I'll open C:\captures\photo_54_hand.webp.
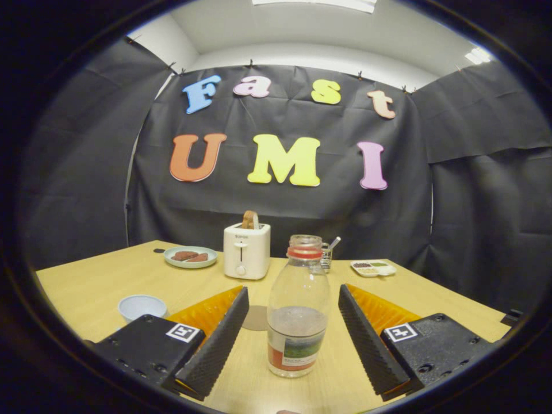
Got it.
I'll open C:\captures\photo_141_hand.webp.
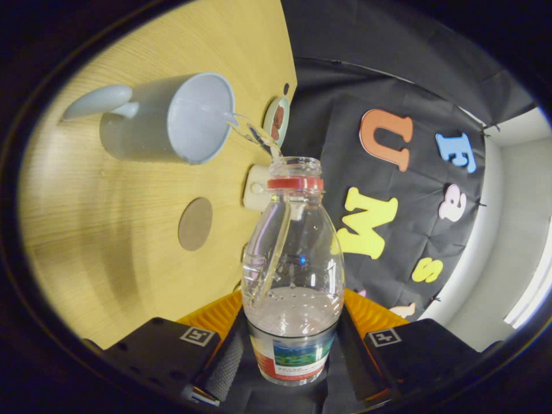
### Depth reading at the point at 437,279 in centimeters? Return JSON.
{"value_cm": 83.8}

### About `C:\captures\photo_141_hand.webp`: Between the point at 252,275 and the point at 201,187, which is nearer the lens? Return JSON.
{"value": "point at 252,275"}

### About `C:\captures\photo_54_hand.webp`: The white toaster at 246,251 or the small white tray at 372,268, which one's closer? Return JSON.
{"value": "white toaster"}

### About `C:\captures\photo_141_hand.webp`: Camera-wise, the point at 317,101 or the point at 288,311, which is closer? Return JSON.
{"value": "point at 288,311"}

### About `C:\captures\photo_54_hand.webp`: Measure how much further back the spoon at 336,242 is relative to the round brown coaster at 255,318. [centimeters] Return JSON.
{"value_cm": 29.9}

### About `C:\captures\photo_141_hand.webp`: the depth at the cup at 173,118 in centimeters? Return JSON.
{"value_cm": 8.7}

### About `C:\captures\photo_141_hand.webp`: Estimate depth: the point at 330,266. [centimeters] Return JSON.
{"value_cm": 8.7}

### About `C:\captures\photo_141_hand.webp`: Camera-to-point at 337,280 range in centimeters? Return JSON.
{"value_cm": 8.7}

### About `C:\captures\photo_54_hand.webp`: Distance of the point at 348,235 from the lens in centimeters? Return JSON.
{"value_cm": 84.5}

